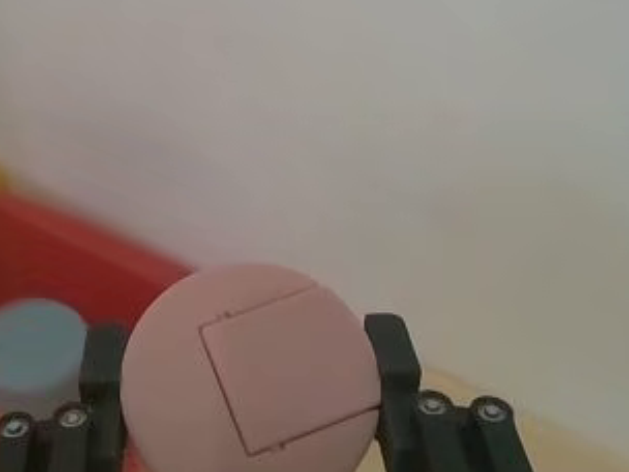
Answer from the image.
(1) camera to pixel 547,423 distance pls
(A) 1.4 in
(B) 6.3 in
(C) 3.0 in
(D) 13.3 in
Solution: (D)
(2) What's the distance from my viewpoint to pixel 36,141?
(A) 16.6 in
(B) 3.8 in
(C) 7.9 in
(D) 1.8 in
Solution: (A)
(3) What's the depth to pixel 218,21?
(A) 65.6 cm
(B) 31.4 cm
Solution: (B)
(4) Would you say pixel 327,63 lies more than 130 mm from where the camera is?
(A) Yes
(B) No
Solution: (A)
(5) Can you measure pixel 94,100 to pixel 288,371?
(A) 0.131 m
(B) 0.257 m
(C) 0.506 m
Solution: (B)
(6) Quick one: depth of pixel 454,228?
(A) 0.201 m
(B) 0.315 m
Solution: (B)
